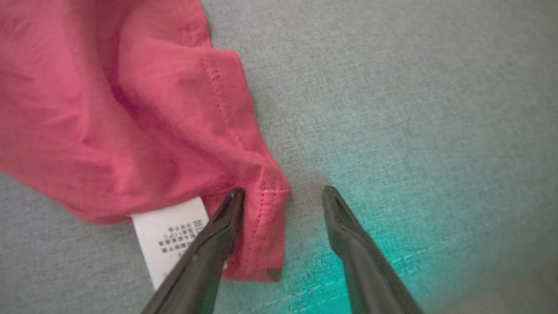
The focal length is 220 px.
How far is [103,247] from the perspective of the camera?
9.5cm

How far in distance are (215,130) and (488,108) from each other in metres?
0.136

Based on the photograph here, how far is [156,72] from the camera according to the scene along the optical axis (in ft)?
0.344

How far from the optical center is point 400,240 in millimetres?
93

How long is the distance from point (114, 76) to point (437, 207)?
172 mm

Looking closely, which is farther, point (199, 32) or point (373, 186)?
point (199, 32)

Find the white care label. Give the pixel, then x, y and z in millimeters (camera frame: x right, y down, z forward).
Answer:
(166,236), at (-45, 24, 86)

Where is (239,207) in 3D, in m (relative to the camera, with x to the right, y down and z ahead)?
(-0.017, 0.014, 0.093)

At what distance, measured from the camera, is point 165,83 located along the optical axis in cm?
10.1

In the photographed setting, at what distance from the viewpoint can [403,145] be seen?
0.330 feet

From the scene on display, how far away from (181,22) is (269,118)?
88 millimetres

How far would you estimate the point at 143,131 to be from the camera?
4.15 inches

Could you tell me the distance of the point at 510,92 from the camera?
0.352ft

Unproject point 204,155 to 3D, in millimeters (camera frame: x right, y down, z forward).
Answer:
(-35, -9, 101)

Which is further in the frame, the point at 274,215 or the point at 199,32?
the point at 199,32

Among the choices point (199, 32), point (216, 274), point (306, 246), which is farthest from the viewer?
point (199, 32)

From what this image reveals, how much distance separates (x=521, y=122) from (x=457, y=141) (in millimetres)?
38

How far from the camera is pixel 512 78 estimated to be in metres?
0.110
